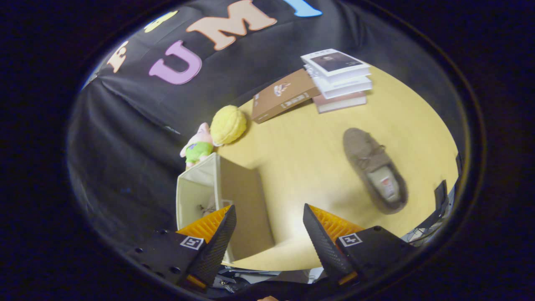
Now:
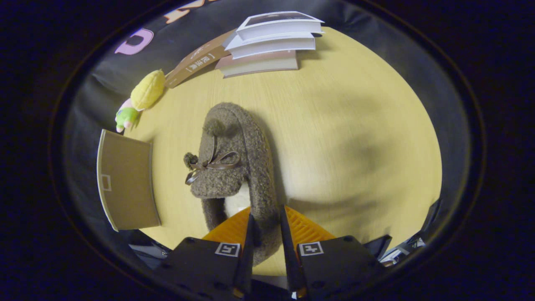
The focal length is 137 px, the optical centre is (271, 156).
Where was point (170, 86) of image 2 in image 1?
[257, 121]
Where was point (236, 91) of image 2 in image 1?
[338, 122]
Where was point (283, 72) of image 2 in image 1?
[359, 107]
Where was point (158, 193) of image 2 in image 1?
[285, 211]
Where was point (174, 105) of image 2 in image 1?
[275, 136]
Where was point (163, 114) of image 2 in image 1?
[262, 145]
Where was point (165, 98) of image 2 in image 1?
[254, 132]
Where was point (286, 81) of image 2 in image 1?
[365, 113]
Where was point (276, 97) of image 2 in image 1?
[366, 123]
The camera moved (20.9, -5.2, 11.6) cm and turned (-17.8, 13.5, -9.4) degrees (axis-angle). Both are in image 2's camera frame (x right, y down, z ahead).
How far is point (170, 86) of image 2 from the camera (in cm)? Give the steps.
Same point in image 1: (257, 121)
Lens distortion: too large to triangulate
Depth by eye: about 30.7 cm
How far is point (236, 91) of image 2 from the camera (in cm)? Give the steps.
Same point in image 1: (338, 122)
Lens distortion: too large to triangulate
Depth by eye: about 23.9 cm
